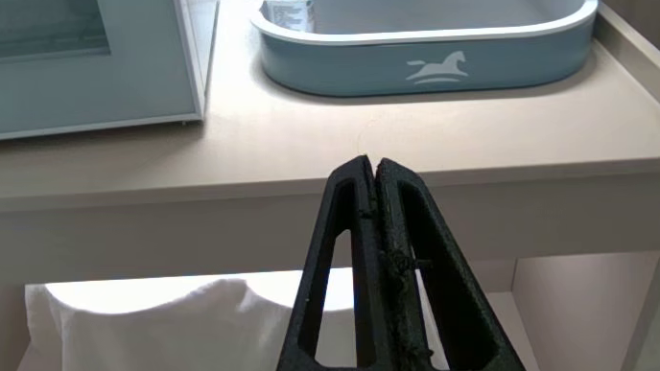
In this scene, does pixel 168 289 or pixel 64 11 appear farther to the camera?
pixel 168 289

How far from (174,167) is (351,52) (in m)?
0.190

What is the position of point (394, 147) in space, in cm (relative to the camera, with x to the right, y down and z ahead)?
(5.2, -3.1, 50.9)

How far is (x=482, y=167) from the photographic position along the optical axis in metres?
0.480

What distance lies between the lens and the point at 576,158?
1.592 ft

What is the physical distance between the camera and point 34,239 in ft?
1.672

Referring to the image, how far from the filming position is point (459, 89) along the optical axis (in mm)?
584

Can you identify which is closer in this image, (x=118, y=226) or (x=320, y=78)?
(x=118, y=226)

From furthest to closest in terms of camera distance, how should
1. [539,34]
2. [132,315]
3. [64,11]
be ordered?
[132,315] → [539,34] → [64,11]

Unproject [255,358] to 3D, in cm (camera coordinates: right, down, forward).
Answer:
(-9.0, 20.9, 74.2)

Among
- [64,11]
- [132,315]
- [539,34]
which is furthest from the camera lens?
[132,315]

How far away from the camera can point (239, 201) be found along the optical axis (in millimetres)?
490

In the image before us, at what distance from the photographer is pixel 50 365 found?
94.8cm

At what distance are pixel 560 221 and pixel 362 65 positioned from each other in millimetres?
221

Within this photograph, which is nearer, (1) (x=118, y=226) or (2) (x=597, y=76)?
(1) (x=118, y=226)

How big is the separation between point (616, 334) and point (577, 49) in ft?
0.987

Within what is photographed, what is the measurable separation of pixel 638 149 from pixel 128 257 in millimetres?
426

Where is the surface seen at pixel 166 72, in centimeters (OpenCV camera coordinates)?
(-13.5, -9.2, 51.4)

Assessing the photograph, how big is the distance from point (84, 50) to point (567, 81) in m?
0.429

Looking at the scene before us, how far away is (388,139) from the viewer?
522mm

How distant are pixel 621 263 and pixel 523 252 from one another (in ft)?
0.548

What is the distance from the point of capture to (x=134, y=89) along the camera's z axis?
51.9 centimetres

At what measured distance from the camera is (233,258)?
1.733 feet
